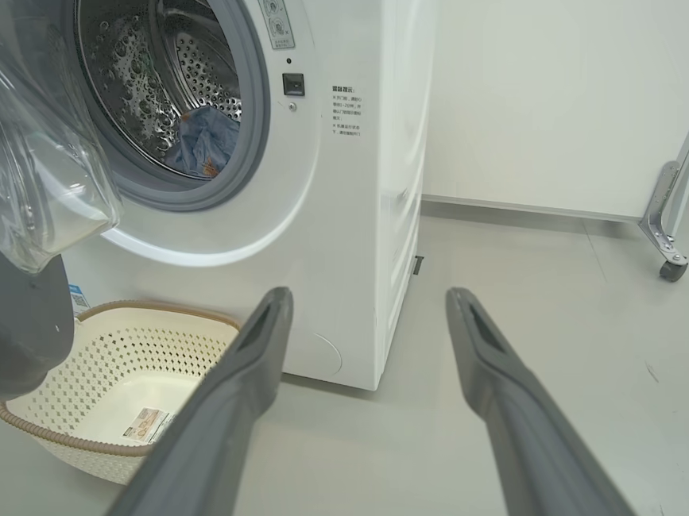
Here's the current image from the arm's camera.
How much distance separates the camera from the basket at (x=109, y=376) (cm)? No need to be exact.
I'd say 66 cm.

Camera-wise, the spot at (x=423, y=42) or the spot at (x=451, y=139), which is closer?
The closer one is the spot at (x=423, y=42).

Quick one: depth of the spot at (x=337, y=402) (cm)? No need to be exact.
It's about 65 cm away.

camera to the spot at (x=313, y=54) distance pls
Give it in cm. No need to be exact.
Somewhere near 40 cm.

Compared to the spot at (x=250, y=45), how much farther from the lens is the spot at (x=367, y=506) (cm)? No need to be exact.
Something like 7 cm.

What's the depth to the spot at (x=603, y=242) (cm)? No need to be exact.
It's roughly 107 cm from the lens.

